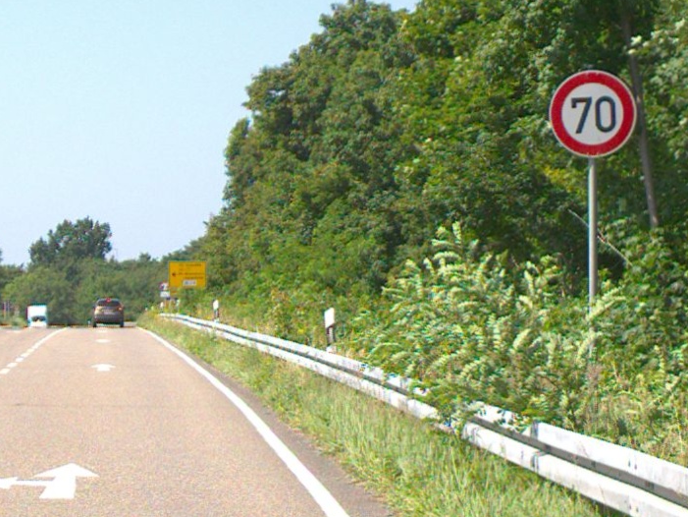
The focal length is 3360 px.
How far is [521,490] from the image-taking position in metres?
19.6

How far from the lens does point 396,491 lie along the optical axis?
83.2 feet

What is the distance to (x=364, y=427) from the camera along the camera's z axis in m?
31.4

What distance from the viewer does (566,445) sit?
19.5m

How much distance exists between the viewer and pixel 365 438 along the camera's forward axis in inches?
1232

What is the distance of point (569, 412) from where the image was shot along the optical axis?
19.2 meters

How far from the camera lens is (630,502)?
16.5 meters

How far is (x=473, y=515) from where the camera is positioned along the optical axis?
1980 centimetres
